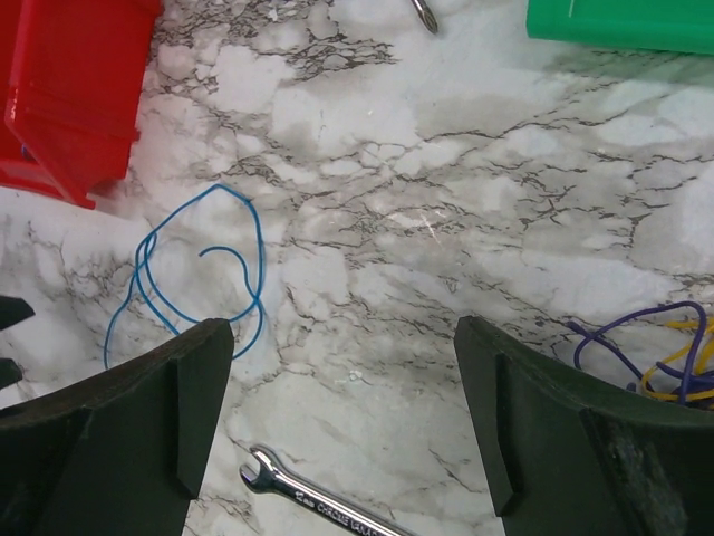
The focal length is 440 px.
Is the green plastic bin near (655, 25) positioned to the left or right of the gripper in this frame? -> Right
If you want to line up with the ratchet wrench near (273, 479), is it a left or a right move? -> Left
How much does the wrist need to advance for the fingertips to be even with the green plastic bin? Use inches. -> Around 2.9 inches
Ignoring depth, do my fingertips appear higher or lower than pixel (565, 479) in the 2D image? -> Higher
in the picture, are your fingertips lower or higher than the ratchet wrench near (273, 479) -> Higher
